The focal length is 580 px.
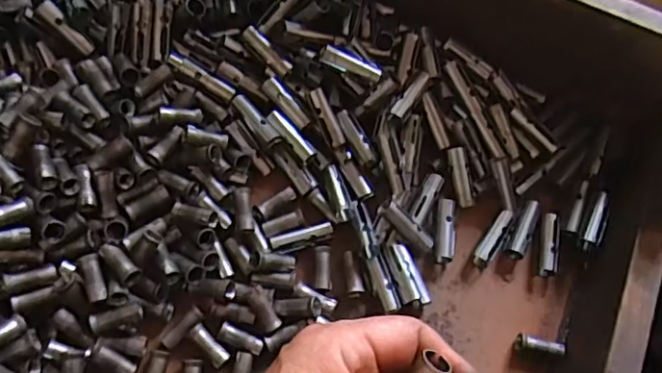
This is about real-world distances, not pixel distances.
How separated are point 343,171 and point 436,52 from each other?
9.8 cm

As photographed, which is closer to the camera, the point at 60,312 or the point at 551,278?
the point at 60,312

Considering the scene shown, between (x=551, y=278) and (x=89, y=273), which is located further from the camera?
(x=551, y=278)

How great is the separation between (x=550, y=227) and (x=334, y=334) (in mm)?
189

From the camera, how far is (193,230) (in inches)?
12.60

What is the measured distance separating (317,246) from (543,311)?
13.7 centimetres

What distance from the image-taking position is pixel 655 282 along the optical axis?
0.29 metres

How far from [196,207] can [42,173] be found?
0.08 metres

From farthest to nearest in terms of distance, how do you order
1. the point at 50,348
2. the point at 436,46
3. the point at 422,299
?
the point at 436,46 → the point at 422,299 → the point at 50,348

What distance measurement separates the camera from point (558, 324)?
336mm

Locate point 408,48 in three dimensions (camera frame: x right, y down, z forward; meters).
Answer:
(0.048, -0.086, 0.362)

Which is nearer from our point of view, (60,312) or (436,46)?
(60,312)

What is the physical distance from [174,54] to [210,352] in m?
0.18

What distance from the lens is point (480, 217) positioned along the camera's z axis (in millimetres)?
357

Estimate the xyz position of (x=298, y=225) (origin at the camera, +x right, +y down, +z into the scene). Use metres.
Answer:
(-0.019, 0.023, 0.340)

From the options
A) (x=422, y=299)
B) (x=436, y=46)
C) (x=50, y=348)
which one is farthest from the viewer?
(x=436, y=46)

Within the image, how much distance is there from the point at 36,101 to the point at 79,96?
24 mm

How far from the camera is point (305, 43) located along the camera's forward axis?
1.160ft

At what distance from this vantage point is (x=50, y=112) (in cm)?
31.7

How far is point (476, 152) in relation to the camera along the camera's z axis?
362 mm

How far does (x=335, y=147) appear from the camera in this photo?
13.91 inches

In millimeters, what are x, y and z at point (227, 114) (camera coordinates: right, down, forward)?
(-63, -43, 353)

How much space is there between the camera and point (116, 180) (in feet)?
1.04
